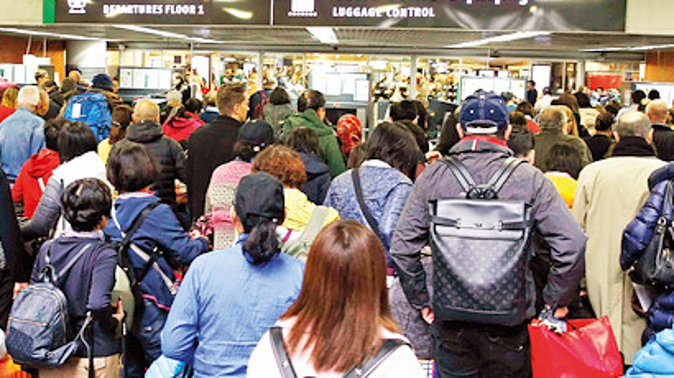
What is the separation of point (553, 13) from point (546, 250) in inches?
236

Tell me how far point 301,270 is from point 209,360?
43cm

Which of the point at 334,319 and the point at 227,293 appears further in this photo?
the point at 227,293

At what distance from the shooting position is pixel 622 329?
15.3 feet

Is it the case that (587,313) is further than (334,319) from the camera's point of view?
Yes

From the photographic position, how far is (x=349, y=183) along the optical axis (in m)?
4.71

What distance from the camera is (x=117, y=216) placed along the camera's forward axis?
13.1 feet

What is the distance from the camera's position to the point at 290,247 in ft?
12.9

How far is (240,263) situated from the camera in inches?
112

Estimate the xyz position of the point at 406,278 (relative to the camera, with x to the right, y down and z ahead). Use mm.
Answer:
(306, 394, 3874)

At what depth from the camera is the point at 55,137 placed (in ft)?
21.7

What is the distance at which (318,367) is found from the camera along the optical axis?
88.9 inches

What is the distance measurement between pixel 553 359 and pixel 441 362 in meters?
0.46

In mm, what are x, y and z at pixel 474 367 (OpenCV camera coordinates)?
(577, 752, 3723)

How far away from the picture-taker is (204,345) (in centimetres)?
285

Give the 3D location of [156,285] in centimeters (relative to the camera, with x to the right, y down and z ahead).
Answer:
(-82, 44, 397)

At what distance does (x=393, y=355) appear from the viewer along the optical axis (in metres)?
2.28

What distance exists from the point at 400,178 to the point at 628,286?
4.37ft

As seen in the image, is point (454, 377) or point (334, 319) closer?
point (334, 319)

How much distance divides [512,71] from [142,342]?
1852 cm

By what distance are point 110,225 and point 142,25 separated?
6.96 meters

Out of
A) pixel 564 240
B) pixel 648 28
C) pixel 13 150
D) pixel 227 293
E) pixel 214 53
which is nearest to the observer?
pixel 227 293

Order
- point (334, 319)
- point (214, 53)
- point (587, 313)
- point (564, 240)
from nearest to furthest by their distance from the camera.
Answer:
1. point (334, 319)
2. point (564, 240)
3. point (587, 313)
4. point (214, 53)
